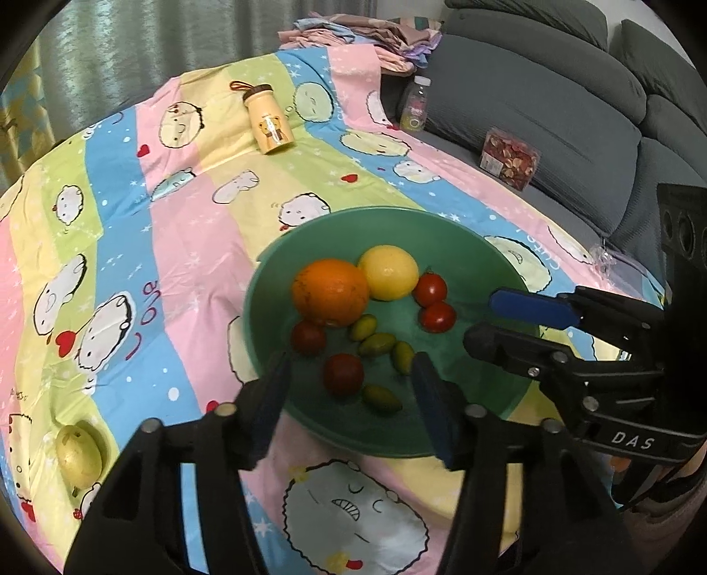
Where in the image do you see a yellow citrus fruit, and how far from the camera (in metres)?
[389,272], 0.235 metres

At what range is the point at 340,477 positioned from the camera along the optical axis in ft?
0.460

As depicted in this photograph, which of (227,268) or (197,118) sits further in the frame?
(197,118)

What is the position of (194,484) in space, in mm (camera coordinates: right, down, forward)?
(-130, 158, 148)

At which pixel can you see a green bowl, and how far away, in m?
[376,212], 0.240 m

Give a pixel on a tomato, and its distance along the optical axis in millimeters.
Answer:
(343,374), 190 millimeters

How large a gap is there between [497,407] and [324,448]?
11.0cm

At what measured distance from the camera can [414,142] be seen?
565 mm

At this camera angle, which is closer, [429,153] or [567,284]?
[567,284]

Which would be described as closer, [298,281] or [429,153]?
[298,281]

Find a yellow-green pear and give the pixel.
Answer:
(79, 455)

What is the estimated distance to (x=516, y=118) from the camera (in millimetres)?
457

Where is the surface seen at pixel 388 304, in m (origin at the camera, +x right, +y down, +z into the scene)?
(0.033, 0.015, 0.259)

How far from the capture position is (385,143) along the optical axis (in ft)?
1.713

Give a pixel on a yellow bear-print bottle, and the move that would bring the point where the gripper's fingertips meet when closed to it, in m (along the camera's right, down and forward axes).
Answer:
(269, 119), offset (-0.155, -0.346, 0.278)

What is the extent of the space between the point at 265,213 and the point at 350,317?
0.208 meters

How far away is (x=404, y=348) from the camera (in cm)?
21.6

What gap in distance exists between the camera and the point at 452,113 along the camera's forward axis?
0.545 m

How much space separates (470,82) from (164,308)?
78.1cm

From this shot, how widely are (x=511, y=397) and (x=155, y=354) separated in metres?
0.284

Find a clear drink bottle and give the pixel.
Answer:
(415, 103)

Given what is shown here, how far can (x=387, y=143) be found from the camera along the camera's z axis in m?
0.519

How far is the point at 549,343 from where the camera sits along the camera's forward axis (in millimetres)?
96
